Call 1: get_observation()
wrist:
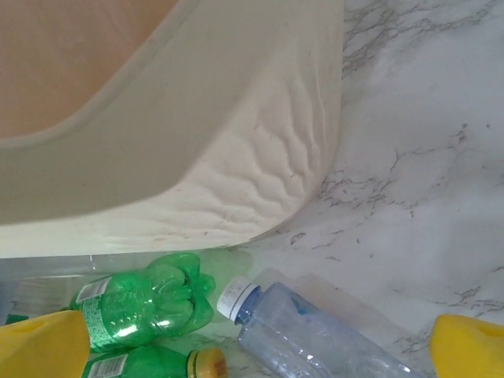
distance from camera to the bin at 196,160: 0.099 metres.
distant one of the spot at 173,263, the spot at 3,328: The spot at 173,263.
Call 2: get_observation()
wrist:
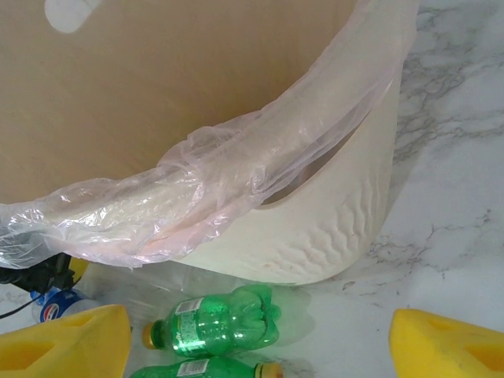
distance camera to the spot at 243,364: 0.333 metres.
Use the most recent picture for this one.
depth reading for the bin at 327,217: 0.196 metres.
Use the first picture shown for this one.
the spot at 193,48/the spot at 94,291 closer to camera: The spot at 193,48.
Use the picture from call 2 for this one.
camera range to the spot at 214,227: 0.121 metres.
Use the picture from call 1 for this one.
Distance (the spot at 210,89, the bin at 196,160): 0.025 metres.
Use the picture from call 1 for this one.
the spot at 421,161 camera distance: 0.271 metres.
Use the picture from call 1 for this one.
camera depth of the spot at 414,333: 0.249 metres.
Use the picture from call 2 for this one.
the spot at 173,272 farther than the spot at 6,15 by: 0.208 metres.
